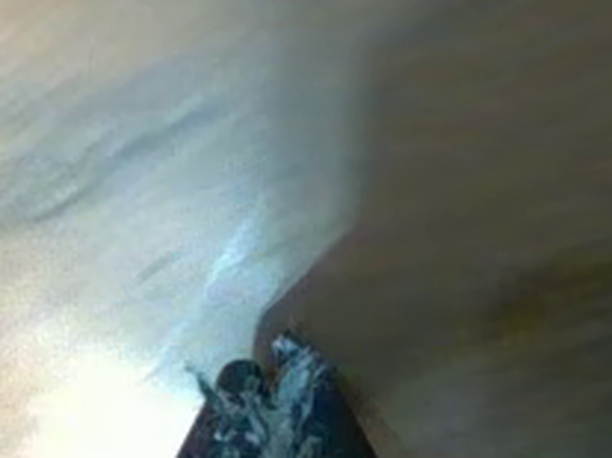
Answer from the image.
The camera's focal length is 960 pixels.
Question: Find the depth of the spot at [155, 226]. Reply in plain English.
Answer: The distance between the lens and the spot at [155, 226] is 9.8cm.

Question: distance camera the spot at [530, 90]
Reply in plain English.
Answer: The z-distance from the camera to the spot at [530, 90] is 8.3cm.

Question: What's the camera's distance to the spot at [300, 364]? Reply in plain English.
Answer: The depth of the spot at [300, 364] is 9.6cm.

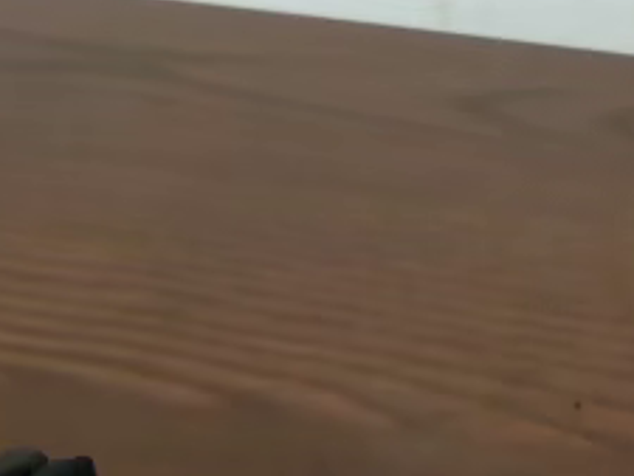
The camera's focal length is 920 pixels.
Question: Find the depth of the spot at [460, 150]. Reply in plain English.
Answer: The distance between the lens and the spot at [460, 150] is 47.1cm.

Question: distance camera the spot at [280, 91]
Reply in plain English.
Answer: The z-distance from the camera to the spot at [280, 91] is 52.2cm.

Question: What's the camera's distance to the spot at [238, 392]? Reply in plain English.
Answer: The depth of the spot at [238, 392] is 33.7cm.

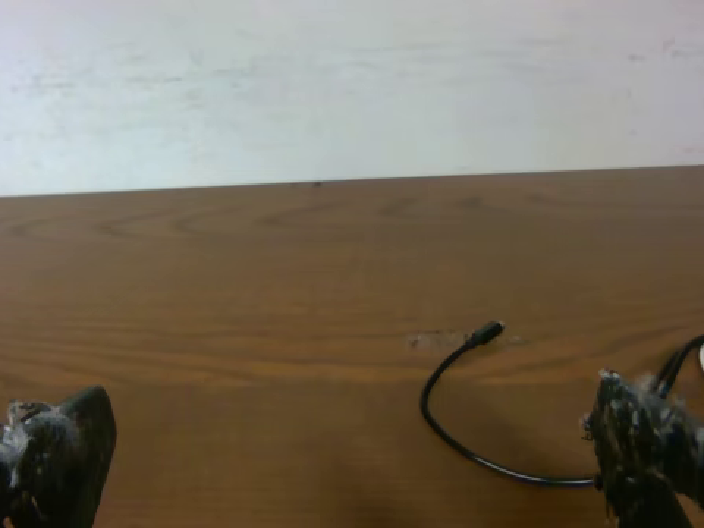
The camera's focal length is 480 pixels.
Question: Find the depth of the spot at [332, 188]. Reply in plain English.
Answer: The distance between the lens and the spot at [332, 188] is 58.8cm.

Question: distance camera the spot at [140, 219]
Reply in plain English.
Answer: The z-distance from the camera to the spot at [140, 219] is 55.3cm.

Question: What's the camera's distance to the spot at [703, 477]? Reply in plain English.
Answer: The depth of the spot at [703, 477] is 6.8cm.

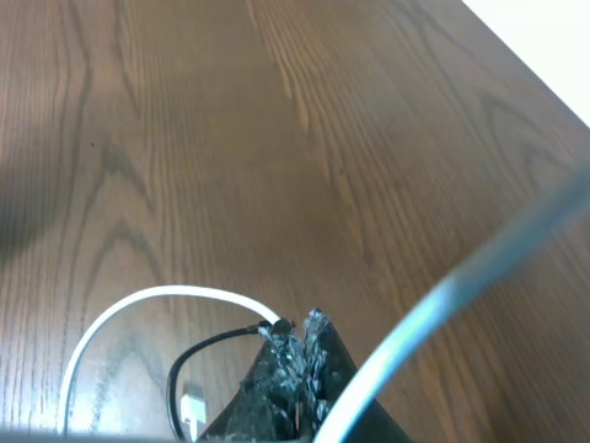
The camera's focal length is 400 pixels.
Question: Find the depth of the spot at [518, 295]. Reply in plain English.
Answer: The distance between the lens and the spot at [518, 295] is 36.3cm.

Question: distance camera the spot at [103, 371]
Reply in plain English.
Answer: The z-distance from the camera to the spot at [103, 371] is 31.5cm.

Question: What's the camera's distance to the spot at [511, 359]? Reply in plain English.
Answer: The depth of the spot at [511, 359] is 33.2cm.

